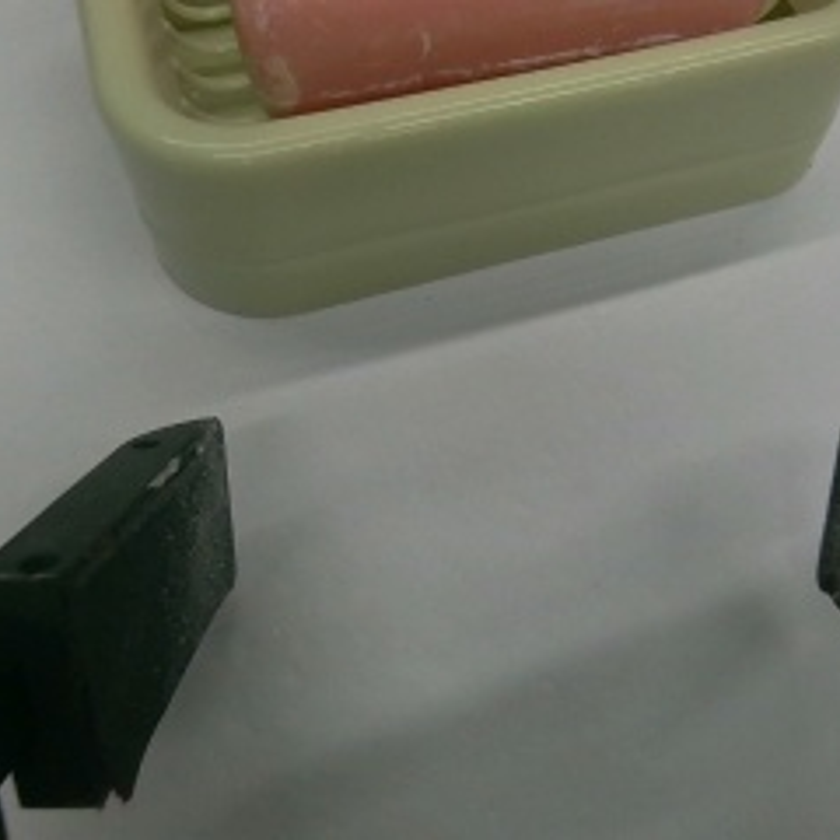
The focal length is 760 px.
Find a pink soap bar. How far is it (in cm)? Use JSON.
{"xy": [334, 50], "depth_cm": 9.8}
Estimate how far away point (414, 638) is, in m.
0.104
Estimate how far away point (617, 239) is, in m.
0.133
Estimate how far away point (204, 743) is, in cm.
9.8
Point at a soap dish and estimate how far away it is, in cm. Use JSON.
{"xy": [323, 208], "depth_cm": 10.6}
